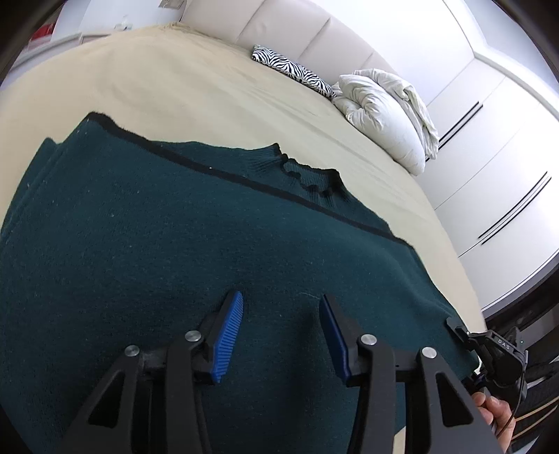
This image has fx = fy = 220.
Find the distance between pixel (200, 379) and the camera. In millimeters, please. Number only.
63

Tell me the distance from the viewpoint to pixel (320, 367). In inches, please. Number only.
4.7

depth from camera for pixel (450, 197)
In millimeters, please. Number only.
1476

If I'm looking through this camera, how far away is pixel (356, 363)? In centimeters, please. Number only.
6.7

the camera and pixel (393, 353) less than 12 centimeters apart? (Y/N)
Y.

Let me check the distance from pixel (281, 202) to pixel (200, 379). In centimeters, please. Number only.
15.2

